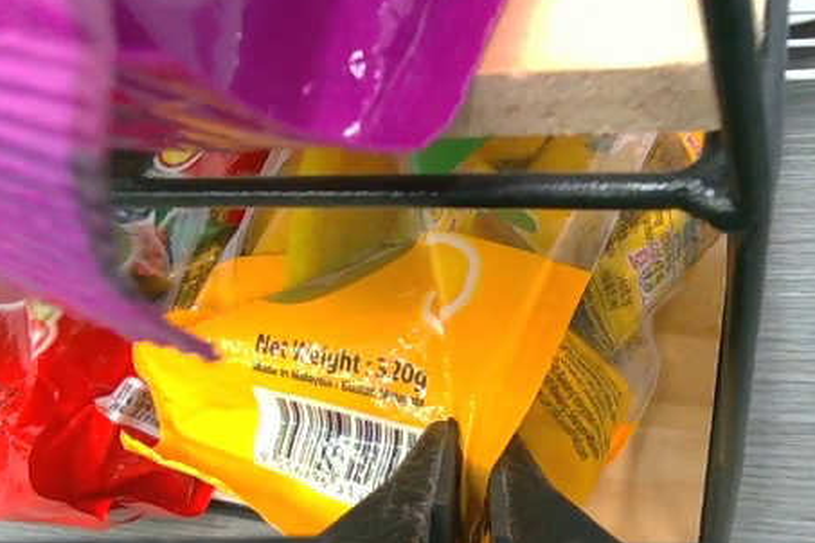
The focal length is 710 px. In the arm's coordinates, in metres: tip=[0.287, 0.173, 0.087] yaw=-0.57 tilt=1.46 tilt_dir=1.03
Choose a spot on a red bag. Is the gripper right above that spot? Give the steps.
Red bag: pixel (9, 373)
Where the gripper would land: (473, 447)
Offset right in the image ≈ -0.146 m
Offset up in the image ≈ 0.044 m
Image right, in the arm's axes = (cos(yaw), sin(yaw)) = (cos(-0.57), sin(-0.57)) = (0.842, -0.540)
Image up, in the arm's axes = (-sin(yaw), cos(yaw)) = (0.540, 0.842)
Move = offset right × image right + offset up × image up = -0.146 × (0.842, -0.540) + 0.044 × (0.540, 0.842) = (-0.099, 0.116) m
Target = tip + move = (0.287, 0.173) + (-0.099, 0.116) = (0.188, 0.289) m
Length of the move = √((-0.099)² + 0.116²) = 0.153 m
Lined up (within 0.02 m)? 0.153 ≥ 0.02, so no
